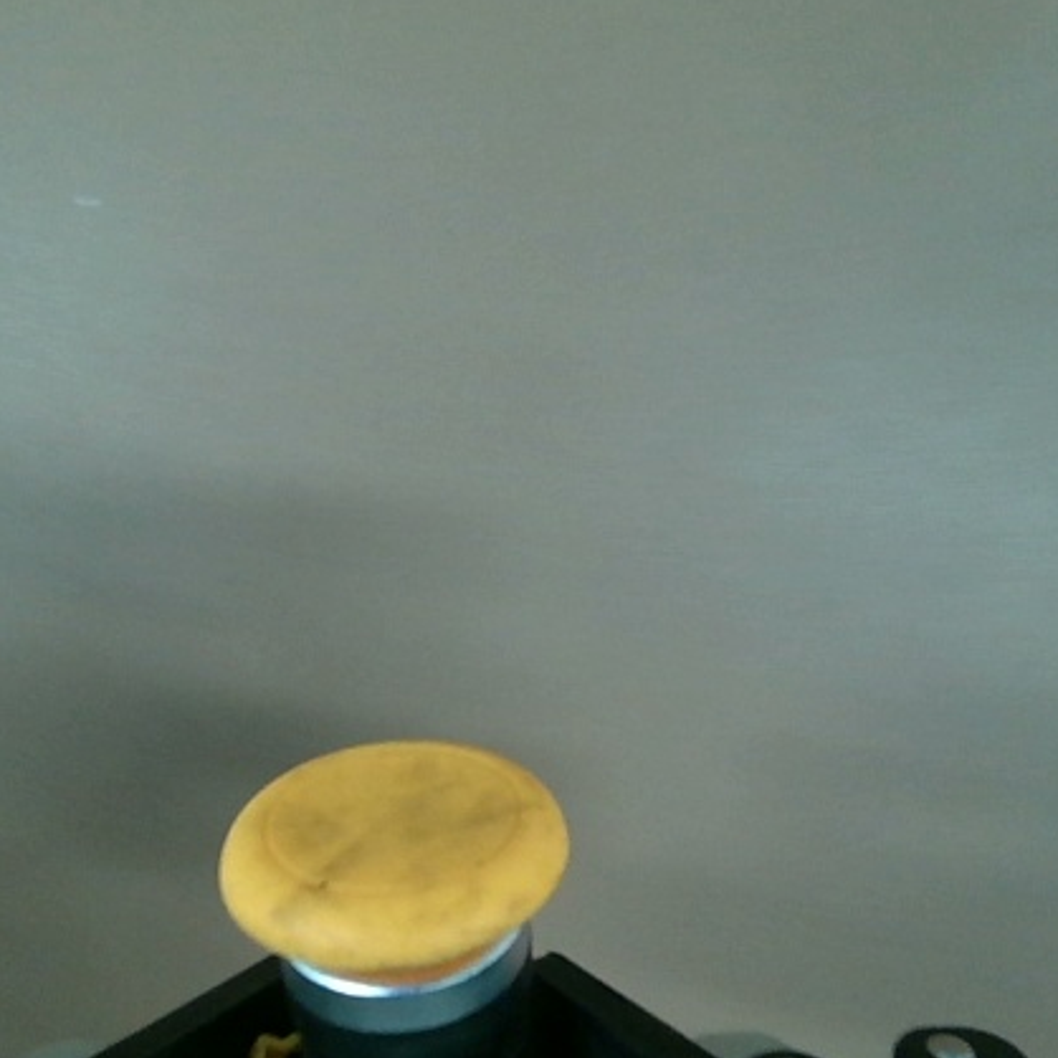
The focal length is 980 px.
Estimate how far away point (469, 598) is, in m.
0.30
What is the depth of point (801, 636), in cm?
29.2
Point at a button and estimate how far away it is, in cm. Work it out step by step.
Pixel: (396, 864)
Endpoints: (221, 863), (568, 863)
Size in the image = 568 - 221 = 347 px
True size ≈ 4.1 cm
Distance from the camera = focal length · true size / size in the image = 980 · 4.1 / 347 = 11.6 cm
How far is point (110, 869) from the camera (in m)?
0.31
